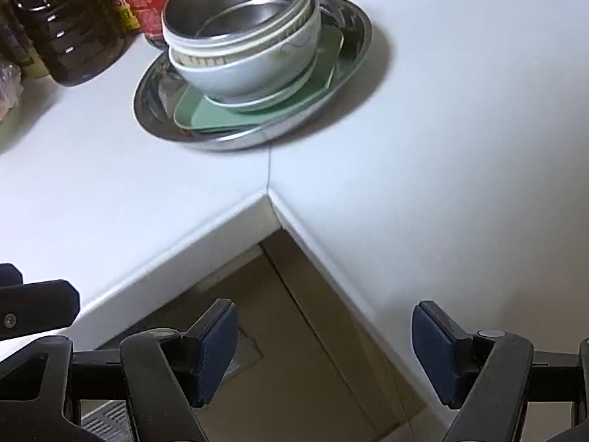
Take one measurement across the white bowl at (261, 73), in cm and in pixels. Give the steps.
Actual size ~ 10.3 cm
Edges: (187, 82), (316, 45)
Size in pixels = sqrt((316 - 187)**2 + (82 - 45)**2) = 134 px
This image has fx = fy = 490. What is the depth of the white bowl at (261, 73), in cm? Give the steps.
Distance from the camera = focal length * actual size / size in pixels = 490 * 10.3 / 134 = 37.7 cm
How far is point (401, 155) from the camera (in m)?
0.338
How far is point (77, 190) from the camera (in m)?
0.413
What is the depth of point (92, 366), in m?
0.082
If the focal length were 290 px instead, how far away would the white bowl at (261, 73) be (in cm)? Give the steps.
Distance from the camera = focal length * actual size / size in pixels = 290 * 10.3 / 134 = 22.3 cm
